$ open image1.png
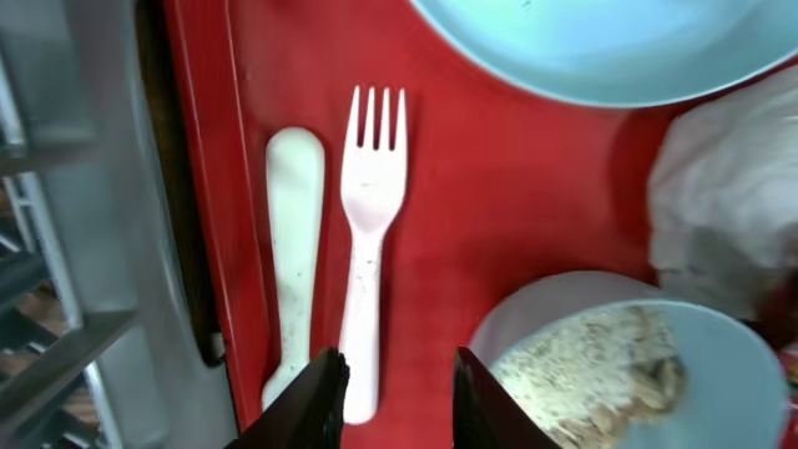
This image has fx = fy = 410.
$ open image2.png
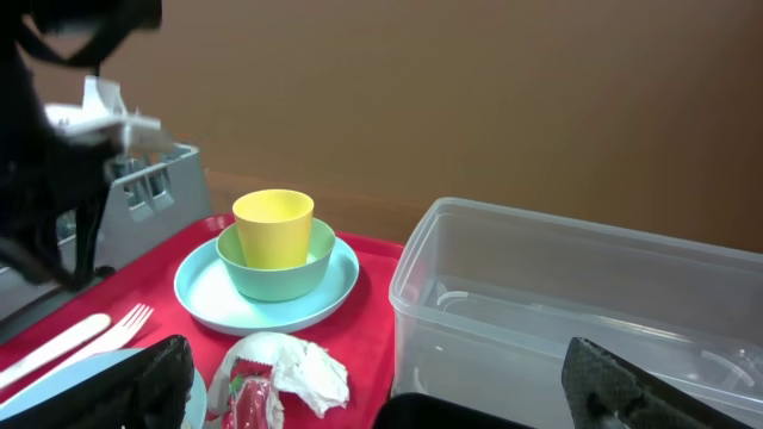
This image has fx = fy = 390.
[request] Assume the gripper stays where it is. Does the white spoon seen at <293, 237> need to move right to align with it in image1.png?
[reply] Yes
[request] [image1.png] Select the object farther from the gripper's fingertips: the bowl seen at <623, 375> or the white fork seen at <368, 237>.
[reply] The bowl
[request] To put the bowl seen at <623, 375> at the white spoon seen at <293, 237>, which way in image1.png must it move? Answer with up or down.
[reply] Up
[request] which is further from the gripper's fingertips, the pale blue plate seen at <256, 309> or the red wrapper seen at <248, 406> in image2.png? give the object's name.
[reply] The pale blue plate
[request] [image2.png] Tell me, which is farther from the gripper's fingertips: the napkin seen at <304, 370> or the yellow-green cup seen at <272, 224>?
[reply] The yellow-green cup
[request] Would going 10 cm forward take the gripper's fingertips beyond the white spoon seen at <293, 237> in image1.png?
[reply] Yes
